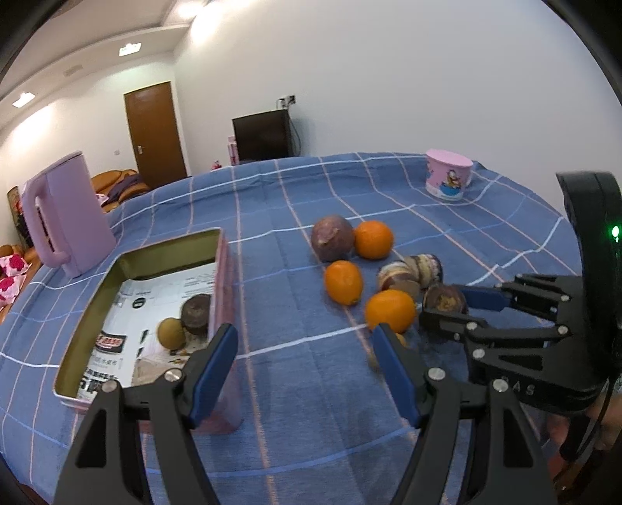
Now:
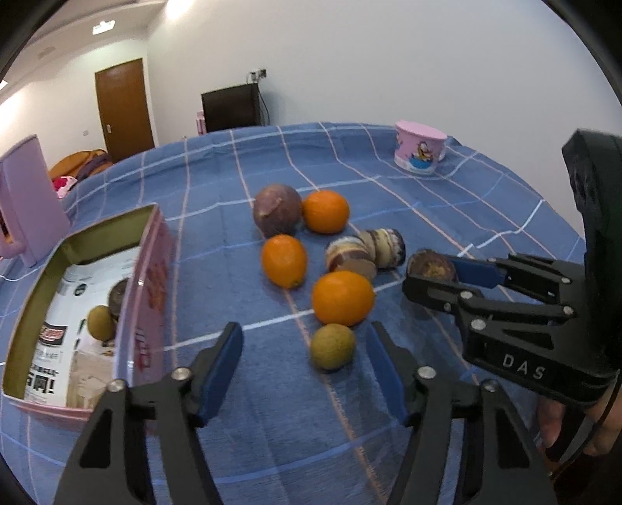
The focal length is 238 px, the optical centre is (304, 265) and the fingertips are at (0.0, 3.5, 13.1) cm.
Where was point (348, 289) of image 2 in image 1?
[396, 306]
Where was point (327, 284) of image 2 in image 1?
[377, 301]
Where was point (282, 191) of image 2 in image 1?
[338, 222]
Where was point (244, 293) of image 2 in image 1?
[309, 310]
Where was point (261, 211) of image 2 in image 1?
[320, 239]
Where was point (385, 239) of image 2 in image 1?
[426, 263]
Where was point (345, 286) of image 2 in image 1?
[392, 303]
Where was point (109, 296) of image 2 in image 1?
[180, 309]
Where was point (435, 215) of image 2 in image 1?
[465, 240]
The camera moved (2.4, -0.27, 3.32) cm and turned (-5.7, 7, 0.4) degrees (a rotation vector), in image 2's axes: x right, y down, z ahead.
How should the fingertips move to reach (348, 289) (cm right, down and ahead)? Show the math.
Same point in image 1: (396, 306)
Lens distortion: too large to triangulate
Estimated depth ≈ 13.8 cm
Right of the camera = (x - centre x) · depth / focal length = (348 - 304) · 13.8 / 238 = 2.6 cm
Down from the camera = (y - centre y) · depth / focal length = (289 - 265) · 13.8 / 238 = 1.4 cm
From the fingertips = (right, down, depth) - fingertips = (2.6, 1.4, 13.8) - (0.0, 3.5, 13.1) = (2.6, -2.1, 0.7) cm
Is that point where the fingertips would close? no
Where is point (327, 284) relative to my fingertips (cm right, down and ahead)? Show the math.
Same point in image 1: (377, 301)
Lens distortion: too large to triangulate
Estimated depth ≈ 13.9 cm
Right of the camera = (x - centre x) · depth / focal length = (327 - 304) · 13.9 / 238 = 1.3 cm
Down from the camera = (y - centre y) · depth / focal length = (284 - 265) · 13.9 / 238 = 1.1 cm
From the fingertips = (right, down, depth) - fingertips = (1.3, 1.1, 13.9) - (0.0, 3.5, 13.1) = (1.3, -2.4, 0.8) cm
Is that point where the fingertips would close? no
